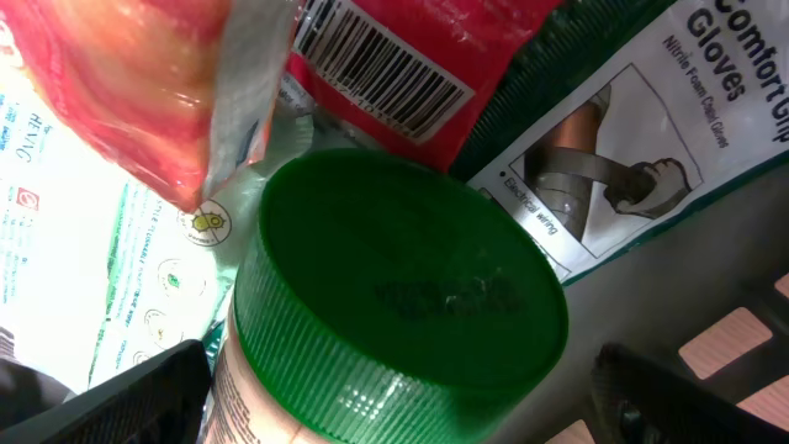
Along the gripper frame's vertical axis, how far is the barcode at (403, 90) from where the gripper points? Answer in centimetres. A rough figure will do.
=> up: 6
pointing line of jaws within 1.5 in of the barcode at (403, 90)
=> no
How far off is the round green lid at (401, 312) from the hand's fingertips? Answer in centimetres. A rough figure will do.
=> 4
